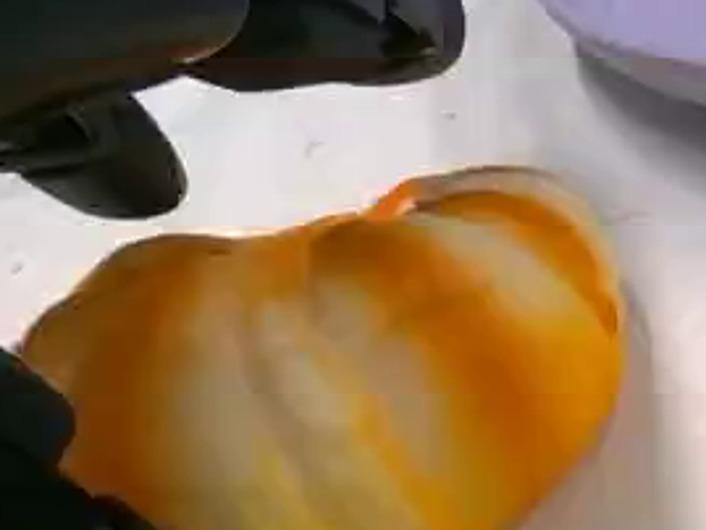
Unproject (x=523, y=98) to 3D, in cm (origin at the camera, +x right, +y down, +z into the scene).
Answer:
(3.8, -3.8, 24.1)

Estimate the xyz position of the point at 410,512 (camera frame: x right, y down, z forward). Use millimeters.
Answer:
(7, 31, 130)

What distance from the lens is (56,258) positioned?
0.280 m

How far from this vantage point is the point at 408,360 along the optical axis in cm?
13.5

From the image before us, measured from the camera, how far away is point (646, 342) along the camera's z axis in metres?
0.170

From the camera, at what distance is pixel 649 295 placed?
0.178m

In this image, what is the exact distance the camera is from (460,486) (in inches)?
5.26

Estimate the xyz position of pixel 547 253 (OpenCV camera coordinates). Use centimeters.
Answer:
(2.8, -0.2, 15.2)

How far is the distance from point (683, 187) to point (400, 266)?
0.079m

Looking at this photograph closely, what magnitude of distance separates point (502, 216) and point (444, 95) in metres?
0.106

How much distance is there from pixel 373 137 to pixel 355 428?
137mm

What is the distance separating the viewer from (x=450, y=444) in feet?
0.439

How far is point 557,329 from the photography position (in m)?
0.145

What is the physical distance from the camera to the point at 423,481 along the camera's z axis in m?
0.131

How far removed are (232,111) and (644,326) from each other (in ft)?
0.529

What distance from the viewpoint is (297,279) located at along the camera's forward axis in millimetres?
138

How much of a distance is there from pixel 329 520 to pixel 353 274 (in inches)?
1.29
